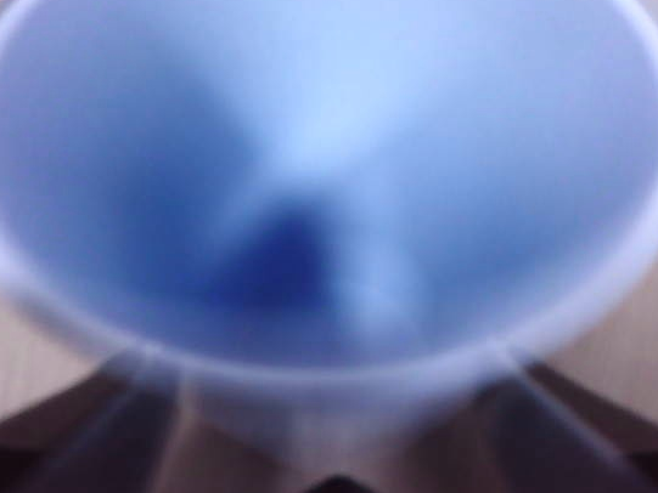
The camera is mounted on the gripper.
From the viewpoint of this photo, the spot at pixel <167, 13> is 0.127 m away.
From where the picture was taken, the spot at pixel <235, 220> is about 0.156 m away.
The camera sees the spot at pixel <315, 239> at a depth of 0.160 m.
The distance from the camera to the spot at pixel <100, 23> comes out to 0.130 m.
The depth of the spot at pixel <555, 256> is 0.148 m.
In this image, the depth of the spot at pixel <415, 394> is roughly 0.144 m.
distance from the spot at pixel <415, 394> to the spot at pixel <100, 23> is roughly 0.120 m
